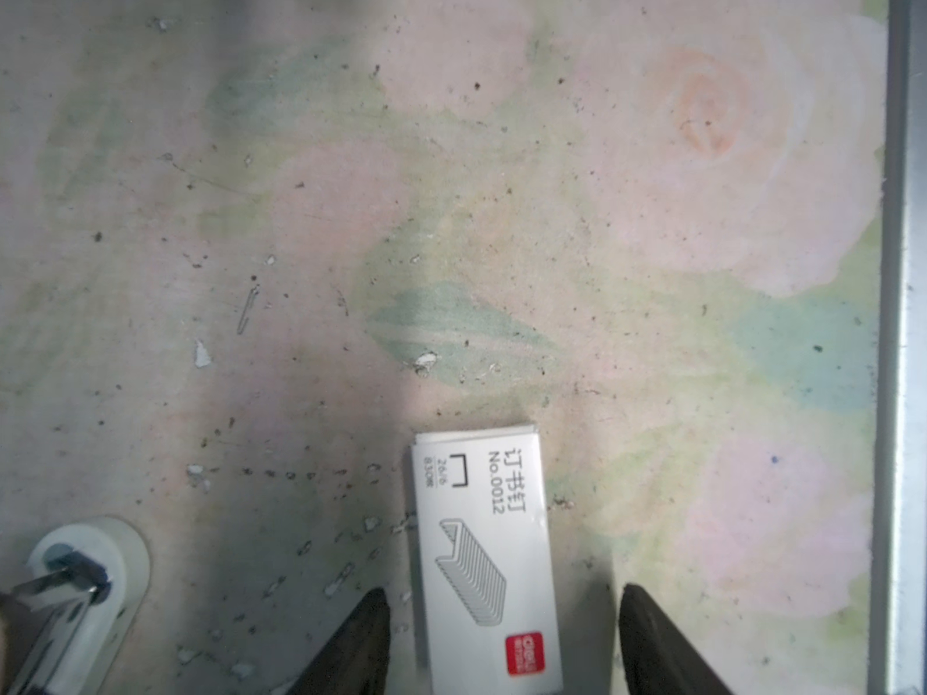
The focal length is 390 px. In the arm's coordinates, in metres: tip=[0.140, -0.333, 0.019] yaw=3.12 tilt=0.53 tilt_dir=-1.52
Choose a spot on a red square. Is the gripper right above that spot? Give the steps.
Red square: pixel (523, 645)
Spot straight below the gripper: (498, 605)
Gap right in the picture ≈ 0.005 m
Gap up in the picture ≈ -0.007 m
Picture right, in the arm's axes = (cos(yaw), sin(yaw)) = (cos(3.12), sin(3.12)) = (-1.000, 0.022)
Picture up, in the arm's axes = (-sin(yaw), cos(yaw)) = (-0.022, -1.000)
Move = gap right * picture right + gap up * picture up = 0.005 * (-1.000, 0.022) + (-0.007) * (-0.022, -1.000) = (-0.005, 0.007) m
Goal = tip + move = (0.140, -0.333) + (-0.005, 0.007) = (0.135, -0.326) m
Distance to move = sqrt((-0.005)^2 + 0.007^2) = 0.009 m
Lined up (within 0.02 m)? 0.009 < 0.02, so yes
